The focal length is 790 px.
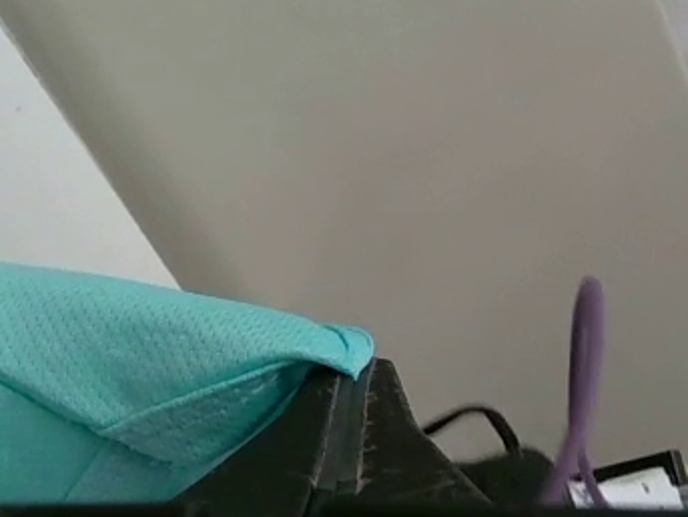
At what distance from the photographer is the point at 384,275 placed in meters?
0.861

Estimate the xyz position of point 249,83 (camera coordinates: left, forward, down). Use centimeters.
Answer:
(9.5, 81.1, -17.7)

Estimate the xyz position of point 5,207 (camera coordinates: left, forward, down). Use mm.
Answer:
(295, 702, -44)

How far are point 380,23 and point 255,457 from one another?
697mm

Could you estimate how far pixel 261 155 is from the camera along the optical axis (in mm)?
840

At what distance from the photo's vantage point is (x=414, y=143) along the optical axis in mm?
787

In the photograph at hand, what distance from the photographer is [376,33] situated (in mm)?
750

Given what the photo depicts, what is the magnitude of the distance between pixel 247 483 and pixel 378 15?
705mm

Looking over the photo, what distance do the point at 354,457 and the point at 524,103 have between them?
2.261 feet

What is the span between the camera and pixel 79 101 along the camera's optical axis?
838mm

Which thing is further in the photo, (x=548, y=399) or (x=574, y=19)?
(x=548, y=399)

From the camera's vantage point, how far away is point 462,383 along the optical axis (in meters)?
0.897

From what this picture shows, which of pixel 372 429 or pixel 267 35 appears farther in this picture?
pixel 267 35

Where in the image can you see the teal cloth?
(1, 377)

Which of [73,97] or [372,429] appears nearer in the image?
[372,429]

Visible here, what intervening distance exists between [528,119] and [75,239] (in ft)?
1.461

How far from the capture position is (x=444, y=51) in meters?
0.739

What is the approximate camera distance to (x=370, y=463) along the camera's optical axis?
0.091m
